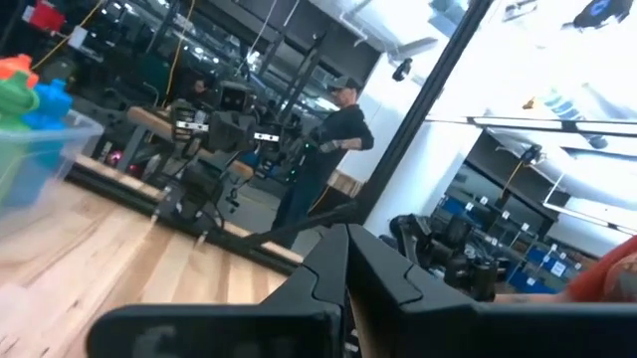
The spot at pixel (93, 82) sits 3761 mm from the camera.
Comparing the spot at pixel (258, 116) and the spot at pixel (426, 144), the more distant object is the spot at pixel (426, 144).
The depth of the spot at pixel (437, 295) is 60 mm.
